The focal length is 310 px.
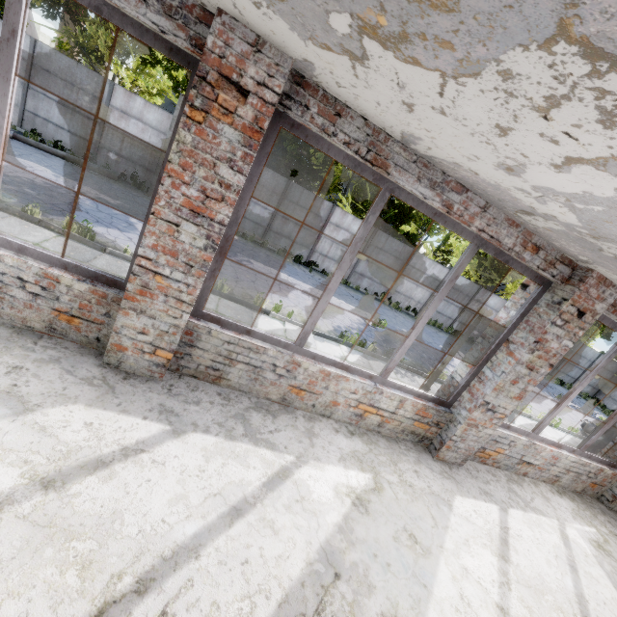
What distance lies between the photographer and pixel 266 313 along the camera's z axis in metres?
9.16

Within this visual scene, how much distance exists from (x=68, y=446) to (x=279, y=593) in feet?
6.11

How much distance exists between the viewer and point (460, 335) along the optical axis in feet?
73.7

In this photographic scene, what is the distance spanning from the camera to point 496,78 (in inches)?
52.8

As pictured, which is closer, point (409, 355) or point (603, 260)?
point (603, 260)

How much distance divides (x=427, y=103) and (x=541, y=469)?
6.38m

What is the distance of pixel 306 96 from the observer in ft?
8.55

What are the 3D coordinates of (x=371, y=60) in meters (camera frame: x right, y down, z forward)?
(0.36, -1.41, 1.75)

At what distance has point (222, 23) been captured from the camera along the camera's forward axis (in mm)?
2182

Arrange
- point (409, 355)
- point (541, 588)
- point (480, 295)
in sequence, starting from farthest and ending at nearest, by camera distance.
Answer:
point (480, 295) → point (409, 355) → point (541, 588)

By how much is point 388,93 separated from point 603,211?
162cm

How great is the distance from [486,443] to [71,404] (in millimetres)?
5524

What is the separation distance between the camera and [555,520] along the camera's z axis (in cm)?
471

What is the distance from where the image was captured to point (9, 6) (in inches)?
87.0

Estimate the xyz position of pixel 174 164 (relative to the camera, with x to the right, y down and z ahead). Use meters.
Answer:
(-1.09, -1.17, 2.50)

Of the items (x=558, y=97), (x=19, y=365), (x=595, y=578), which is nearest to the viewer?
(x=558, y=97)

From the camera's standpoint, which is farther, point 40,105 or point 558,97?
point 40,105

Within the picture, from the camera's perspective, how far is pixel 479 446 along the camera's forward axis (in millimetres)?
4602

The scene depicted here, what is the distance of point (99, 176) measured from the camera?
1355 cm

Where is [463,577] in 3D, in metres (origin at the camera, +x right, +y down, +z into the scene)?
(1.50, 2.61, 2.99)

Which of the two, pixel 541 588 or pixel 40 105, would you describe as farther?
pixel 40 105

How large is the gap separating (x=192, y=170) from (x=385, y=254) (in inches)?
694

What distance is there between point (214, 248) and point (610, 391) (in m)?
37.2
